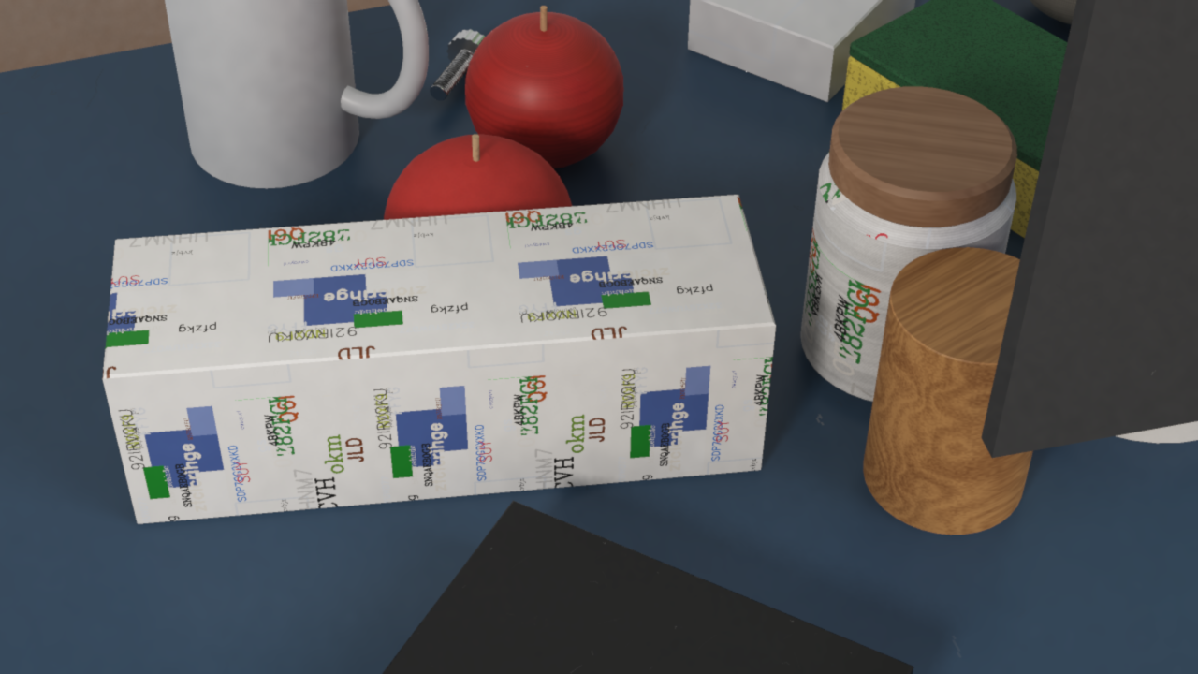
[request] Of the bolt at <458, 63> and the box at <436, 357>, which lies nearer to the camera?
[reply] box
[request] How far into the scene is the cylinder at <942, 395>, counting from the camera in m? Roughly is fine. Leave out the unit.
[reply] 0.58
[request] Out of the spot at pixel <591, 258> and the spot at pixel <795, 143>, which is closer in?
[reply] spot at pixel <591, 258>
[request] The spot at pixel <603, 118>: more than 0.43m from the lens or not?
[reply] Yes.
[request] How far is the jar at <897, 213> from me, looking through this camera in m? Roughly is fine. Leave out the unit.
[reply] 0.61
